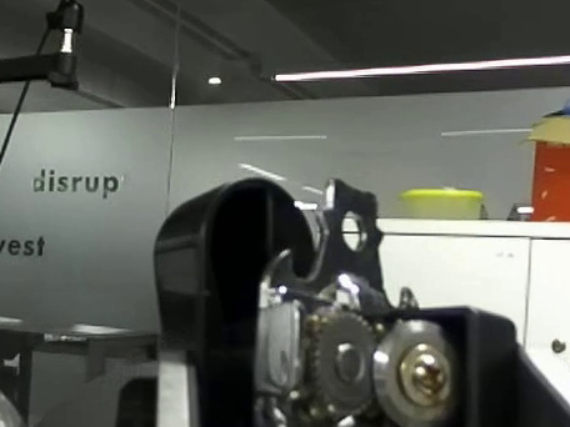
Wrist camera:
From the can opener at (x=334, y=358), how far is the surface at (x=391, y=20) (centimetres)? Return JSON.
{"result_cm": 477}
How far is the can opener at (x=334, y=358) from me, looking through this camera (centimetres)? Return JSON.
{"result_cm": 16}
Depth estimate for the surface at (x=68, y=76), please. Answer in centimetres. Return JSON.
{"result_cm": 104}
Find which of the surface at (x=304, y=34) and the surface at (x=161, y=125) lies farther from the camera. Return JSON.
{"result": "surface at (x=304, y=34)"}
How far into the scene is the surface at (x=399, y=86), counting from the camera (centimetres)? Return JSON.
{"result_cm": 539}
